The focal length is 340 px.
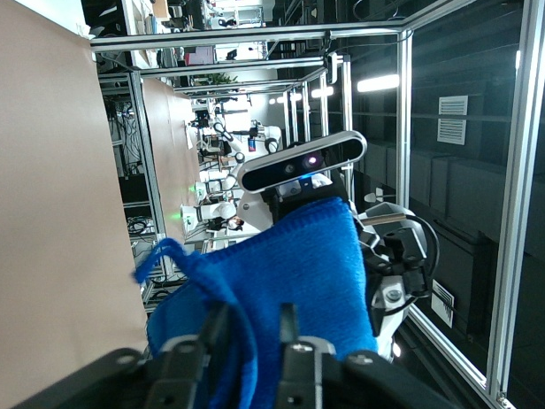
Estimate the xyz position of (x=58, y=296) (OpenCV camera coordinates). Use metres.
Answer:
(-0.514, 0.220, 0.822)

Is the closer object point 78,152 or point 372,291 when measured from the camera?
point 372,291

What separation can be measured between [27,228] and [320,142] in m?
0.74

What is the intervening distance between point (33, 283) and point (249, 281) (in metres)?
0.77

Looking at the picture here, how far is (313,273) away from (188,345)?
65 mm

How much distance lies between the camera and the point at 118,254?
1.25 metres

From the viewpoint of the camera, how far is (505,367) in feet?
2.87

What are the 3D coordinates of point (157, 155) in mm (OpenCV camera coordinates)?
(-688, -295, 2065)

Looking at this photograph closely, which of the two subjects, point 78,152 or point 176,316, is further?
point 78,152

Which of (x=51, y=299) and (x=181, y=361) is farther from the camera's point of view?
(x=51, y=299)

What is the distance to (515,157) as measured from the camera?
0.76 metres

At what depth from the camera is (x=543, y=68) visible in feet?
2.29

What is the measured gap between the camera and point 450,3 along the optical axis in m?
1.00

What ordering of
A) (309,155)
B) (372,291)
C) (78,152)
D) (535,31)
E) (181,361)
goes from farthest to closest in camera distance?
(78,152) > (535,31) > (309,155) > (372,291) > (181,361)

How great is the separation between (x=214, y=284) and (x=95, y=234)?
41.99 inches

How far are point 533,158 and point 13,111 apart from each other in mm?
1136

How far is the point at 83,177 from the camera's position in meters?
1.03

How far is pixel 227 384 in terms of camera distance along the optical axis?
0.452 ft

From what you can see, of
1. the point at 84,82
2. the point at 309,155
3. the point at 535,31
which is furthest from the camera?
the point at 84,82

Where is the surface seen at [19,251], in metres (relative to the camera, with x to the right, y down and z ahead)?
(-0.517, 0.097, 0.697)

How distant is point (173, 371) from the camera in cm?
10.4

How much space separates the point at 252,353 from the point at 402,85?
140.8 cm

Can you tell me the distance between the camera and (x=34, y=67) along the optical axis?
0.83 m
